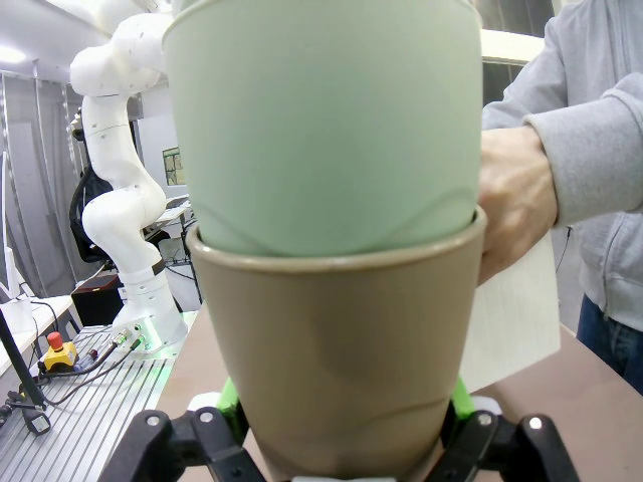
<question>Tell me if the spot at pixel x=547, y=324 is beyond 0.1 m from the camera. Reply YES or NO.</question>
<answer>YES</answer>
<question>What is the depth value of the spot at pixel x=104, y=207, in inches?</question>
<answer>25.9</answer>
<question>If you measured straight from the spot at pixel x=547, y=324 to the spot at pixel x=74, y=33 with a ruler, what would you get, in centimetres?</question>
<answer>395.2</answer>
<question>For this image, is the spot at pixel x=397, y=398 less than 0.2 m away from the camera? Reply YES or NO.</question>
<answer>YES</answer>
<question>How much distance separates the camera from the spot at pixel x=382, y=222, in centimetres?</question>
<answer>6.1</answer>
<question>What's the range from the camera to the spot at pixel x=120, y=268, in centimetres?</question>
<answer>75.7</answer>
